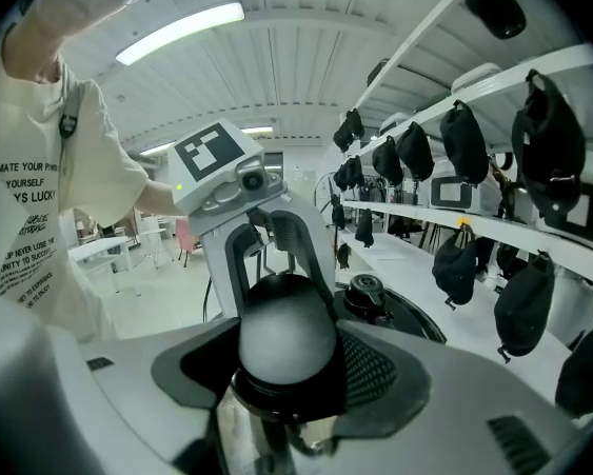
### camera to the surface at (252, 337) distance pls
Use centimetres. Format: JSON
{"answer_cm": 7.2}

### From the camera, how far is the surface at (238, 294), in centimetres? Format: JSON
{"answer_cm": 11.6}

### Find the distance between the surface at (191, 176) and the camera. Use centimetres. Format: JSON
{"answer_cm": 11.8}

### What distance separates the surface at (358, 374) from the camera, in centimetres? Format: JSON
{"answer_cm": 5.7}

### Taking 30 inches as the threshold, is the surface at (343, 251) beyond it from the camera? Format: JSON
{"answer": true}

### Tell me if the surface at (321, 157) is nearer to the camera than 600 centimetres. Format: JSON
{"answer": true}

